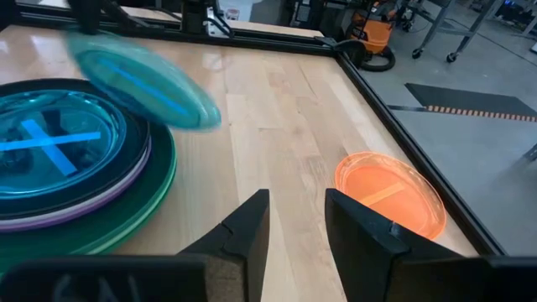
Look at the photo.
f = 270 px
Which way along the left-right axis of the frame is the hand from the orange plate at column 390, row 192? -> Left
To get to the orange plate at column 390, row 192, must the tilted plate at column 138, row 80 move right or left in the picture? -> Right
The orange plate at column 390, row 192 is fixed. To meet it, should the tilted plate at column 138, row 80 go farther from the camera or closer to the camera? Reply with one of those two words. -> Farther
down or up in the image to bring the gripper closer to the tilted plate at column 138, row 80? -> Up
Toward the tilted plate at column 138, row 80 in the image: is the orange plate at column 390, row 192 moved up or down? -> Up
